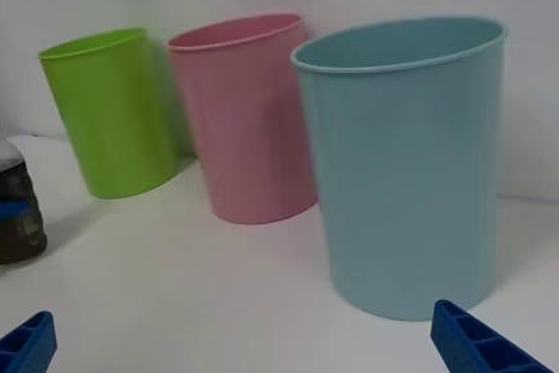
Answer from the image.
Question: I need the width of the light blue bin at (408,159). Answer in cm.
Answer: approx. 13.3 cm

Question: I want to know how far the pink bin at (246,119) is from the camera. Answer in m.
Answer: approx. 0.533 m

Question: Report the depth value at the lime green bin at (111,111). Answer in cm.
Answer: approx. 68.2 cm

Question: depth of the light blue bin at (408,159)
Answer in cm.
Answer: approx. 34.9 cm

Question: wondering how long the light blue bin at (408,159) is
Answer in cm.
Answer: approx. 26.1 cm

